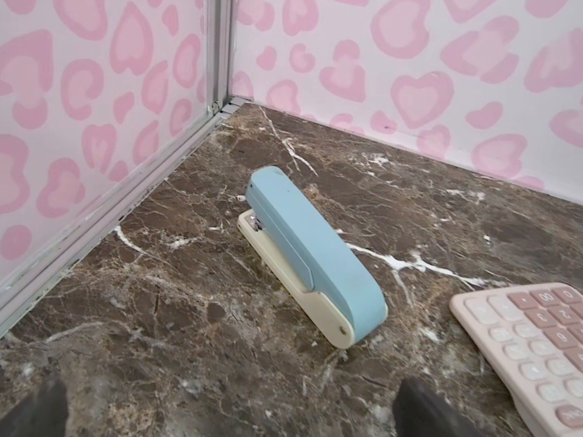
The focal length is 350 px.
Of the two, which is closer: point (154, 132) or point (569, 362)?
point (569, 362)

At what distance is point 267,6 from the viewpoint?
0.484 meters

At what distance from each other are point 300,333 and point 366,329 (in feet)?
0.166

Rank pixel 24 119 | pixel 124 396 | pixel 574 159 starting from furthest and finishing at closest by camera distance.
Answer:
pixel 574 159, pixel 24 119, pixel 124 396

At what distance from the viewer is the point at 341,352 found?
282 millimetres

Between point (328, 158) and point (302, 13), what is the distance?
0.195 meters

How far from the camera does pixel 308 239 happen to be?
27.8cm

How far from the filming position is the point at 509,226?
1.390 feet

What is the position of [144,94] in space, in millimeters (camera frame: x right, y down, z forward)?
(-190, -150, 414)

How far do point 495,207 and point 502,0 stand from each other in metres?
0.211

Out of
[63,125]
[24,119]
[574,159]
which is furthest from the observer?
[574,159]

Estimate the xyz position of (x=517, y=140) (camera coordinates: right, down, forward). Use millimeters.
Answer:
(275, -94, 490)

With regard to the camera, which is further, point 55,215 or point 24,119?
point 55,215

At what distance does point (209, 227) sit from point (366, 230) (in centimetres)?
16.3

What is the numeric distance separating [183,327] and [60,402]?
18.8cm

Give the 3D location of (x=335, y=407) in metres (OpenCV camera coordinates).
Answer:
(0.027, 0.121, 0.255)

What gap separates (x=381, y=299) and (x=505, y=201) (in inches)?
10.53

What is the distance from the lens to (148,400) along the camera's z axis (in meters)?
0.228

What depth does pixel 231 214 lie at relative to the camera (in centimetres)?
36.1

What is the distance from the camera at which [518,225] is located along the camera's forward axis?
42.8cm

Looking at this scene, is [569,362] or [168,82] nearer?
[569,362]

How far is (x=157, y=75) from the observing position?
42.6 centimetres

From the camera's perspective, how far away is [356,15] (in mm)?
459
